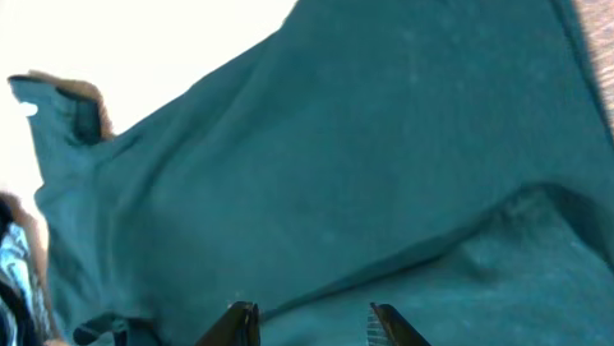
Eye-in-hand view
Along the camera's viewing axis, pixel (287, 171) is 11.0 inches out.
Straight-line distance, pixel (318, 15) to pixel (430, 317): 7.4 inches.
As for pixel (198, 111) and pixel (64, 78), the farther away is pixel (64, 78).
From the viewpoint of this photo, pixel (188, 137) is 12.7 inches away.
